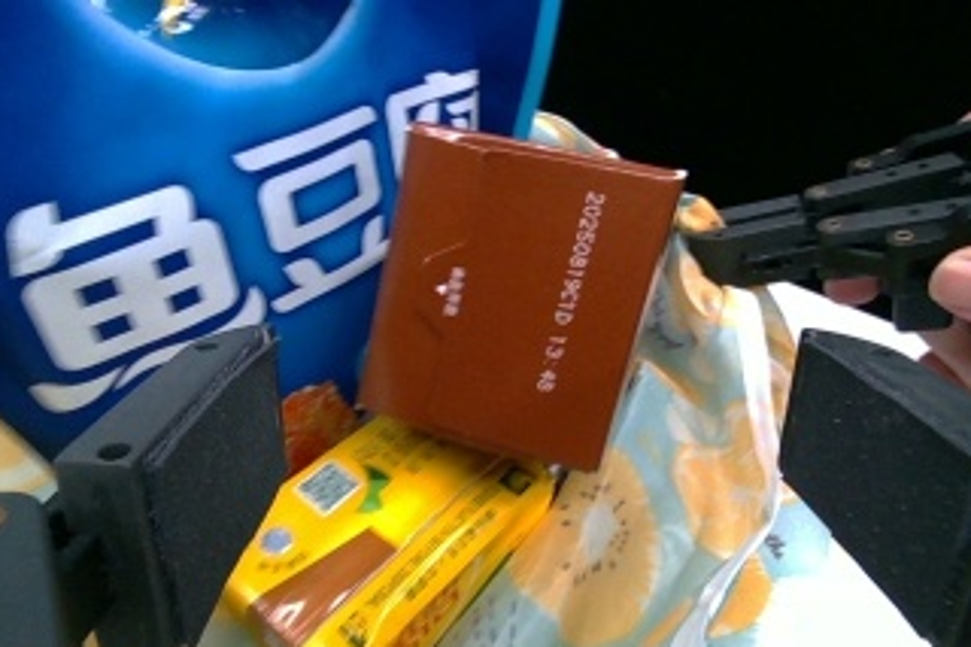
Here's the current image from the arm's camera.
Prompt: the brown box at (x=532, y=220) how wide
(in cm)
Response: 4.9 centimeters, roughly.

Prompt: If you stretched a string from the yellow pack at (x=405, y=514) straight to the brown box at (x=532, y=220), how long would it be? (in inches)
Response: Estimated: 2.4 inches.

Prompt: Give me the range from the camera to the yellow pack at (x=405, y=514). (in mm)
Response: The yellow pack at (x=405, y=514) sits about 129 millimeters away.

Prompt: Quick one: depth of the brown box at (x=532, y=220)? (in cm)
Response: I'd estimate 12.1 centimeters.

